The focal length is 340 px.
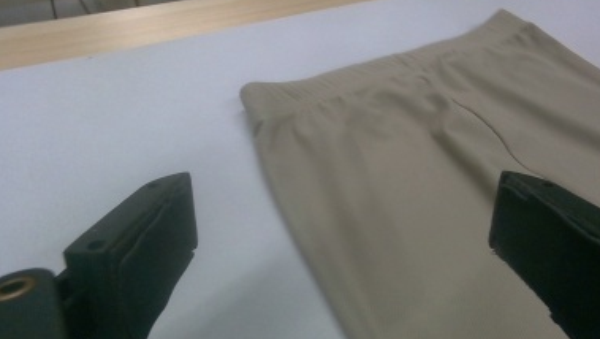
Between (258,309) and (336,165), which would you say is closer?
(258,309)

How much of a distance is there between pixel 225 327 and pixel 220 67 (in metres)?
0.16

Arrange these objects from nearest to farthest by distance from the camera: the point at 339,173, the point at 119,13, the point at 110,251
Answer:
1. the point at 110,251
2. the point at 339,173
3. the point at 119,13

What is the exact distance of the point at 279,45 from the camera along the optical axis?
25.4 cm

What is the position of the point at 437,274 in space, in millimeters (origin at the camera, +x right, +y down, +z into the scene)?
(60, 46, 148)

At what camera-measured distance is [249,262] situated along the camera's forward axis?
144 millimetres

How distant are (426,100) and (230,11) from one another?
209mm

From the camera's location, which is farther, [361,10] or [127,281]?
[361,10]

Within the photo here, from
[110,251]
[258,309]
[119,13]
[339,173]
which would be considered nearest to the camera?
[110,251]

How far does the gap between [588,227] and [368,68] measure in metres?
0.19

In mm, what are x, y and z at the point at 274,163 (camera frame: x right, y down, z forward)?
(-13, -3, 178)

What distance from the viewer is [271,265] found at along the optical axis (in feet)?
0.47

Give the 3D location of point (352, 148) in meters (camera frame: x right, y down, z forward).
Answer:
(0.029, -0.012, 0.192)

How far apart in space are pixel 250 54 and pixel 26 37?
178mm

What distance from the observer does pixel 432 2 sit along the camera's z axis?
34.0 centimetres

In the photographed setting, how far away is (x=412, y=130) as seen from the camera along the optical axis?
205 millimetres

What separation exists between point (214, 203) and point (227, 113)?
2.49 inches

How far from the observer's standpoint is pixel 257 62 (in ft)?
0.78

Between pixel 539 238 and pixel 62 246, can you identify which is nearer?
pixel 539 238

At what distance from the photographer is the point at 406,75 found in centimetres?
24.0

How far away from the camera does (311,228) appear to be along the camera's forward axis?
156mm

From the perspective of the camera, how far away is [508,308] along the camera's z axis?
14.1cm

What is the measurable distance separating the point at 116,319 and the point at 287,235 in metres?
0.10
